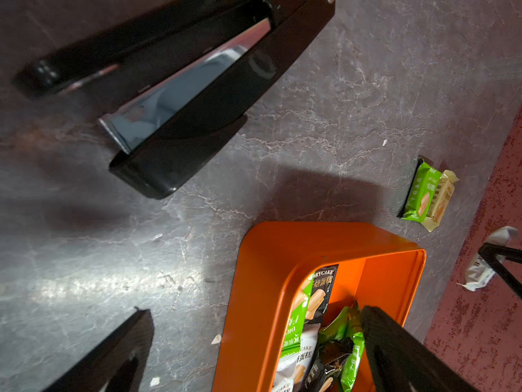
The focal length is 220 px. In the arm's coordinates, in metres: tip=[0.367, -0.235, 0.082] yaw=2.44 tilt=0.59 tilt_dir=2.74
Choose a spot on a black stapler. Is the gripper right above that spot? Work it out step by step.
Black stapler: pixel (167, 102)
Where the gripper would land: (202, 246)
Gap right in the picture ≈ -0.019 m
Gap up in the picture ≈ 0.085 m
Picture right, in the arm's axes = (cos(yaw), sin(yaw)) = (cos(2.44), sin(2.44)) = (-0.764, 0.645)
Picture up, in the arm's axes = (-sin(yaw), cos(yaw)) = (-0.645, -0.764)
Move = gap right * picture right + gap up * picture up = -0.019 * (-0.764, 0.645) + 0.085 * (-0.645, -0.764) = (-0.040, -0.077) m
New position = tip + move = (0.367, -0.235) + (-0.040, -0.077) = (0.327, -0.312) m
Length of the move = sqrt((-0.040)^2 + (-0.077)^2) = 0.087 m
Lined up (within 0.02 m)? 0.087 >= 0.02, so no
